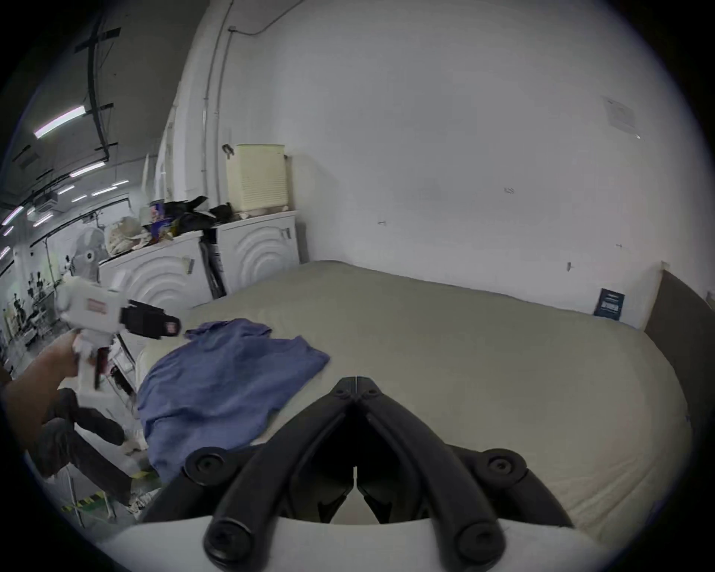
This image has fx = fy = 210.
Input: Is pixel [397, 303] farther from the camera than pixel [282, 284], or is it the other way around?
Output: It's pixel [282, 284].
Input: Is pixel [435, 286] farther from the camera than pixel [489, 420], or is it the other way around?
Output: It's pixel [435, 286].
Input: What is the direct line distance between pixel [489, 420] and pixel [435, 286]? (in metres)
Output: They're about 0.68m apart.
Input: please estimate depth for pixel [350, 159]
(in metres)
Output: 1.08m or so.
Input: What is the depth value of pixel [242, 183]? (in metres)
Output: Looks like 1.07m.
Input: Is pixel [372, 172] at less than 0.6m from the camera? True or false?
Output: False
